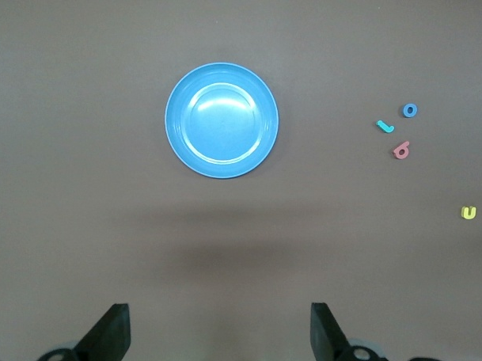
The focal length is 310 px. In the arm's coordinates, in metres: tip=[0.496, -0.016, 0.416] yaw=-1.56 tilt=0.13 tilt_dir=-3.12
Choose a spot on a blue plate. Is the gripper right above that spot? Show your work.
Blue plate: at (221, 118)
Spot straight below the gripper: (234, 177)
Error right in the image ≈ -0.023 m
Error up in the image ≈ 0.108 m
Image right, in the arm's axes = (cos(yaw), sin(yaw)) = (cos(-1.56), sin(-1.56)) = (0.011, -1.000)
Image up, in the arm's axes = (-sin(yaw), cos(yaw)) = (1.000, 0.011)
Move = error right × image right + error up × image up = -0.023 × (0.011, -1.000) + 0.108 × (1.000, 0.011) = (0.108, 0.024) m
Target = tip + move = (0.496, -0.016) + (0.108, 0.024) = (0.604, 0.008) m
Distance to move = √(0.108² + 0.024²) = 0.111 m
Lined up (within 0.02 m)? 0.111 ≥ 0.02, so no
